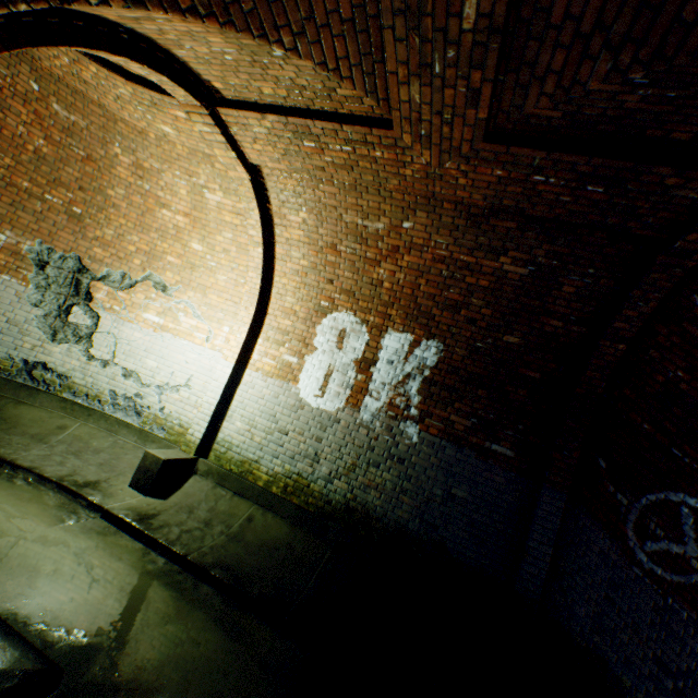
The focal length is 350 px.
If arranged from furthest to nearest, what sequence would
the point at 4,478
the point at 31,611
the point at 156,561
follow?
the point at 4,478
the point at 156,561
the point at 31,611

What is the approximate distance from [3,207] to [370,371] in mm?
6315

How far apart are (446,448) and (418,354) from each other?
1.39m

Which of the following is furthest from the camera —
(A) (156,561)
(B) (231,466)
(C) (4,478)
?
(B) (231,466)

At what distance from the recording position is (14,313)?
5742 millimetres

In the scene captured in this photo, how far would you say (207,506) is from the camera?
4.88 m

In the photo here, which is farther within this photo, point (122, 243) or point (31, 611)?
point (122, 243)

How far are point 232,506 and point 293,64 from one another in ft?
17.0

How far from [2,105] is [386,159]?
5.51m

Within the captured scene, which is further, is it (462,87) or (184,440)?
(184,440)

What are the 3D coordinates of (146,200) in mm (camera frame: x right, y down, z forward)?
(-3376, -2484, 5824)

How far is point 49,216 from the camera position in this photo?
19.0ft

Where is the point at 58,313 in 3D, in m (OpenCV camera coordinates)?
(-4.98, -0.61, 5.98)

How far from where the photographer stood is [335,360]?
554cm

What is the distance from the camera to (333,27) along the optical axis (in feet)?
8.45

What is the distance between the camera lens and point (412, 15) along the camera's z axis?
2.30 meters

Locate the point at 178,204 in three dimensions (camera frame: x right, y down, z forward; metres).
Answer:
(-2.82, -2.39, 5.77)

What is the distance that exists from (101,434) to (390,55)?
6.38 meters

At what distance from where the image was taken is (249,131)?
400 cm

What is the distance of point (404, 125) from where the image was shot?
3143mm

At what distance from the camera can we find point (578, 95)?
2.34 m

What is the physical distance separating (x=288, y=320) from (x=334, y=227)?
1.71 meters

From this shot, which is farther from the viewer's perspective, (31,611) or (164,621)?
(164,621)
